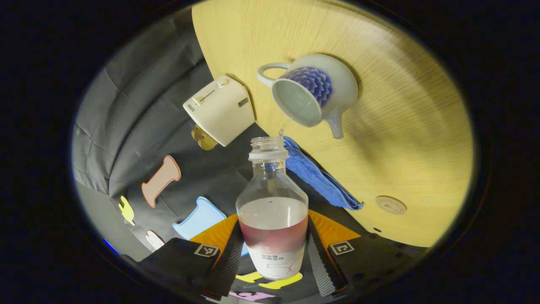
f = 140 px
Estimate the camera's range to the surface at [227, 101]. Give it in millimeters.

around 317 mm

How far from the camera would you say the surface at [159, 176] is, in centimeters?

around 46.1 cm

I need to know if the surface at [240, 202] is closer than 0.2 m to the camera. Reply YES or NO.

YES

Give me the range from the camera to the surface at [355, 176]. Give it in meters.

around 0.229 m

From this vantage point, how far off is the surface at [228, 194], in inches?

around 18.4 in

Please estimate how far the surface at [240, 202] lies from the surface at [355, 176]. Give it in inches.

around 9.1 in

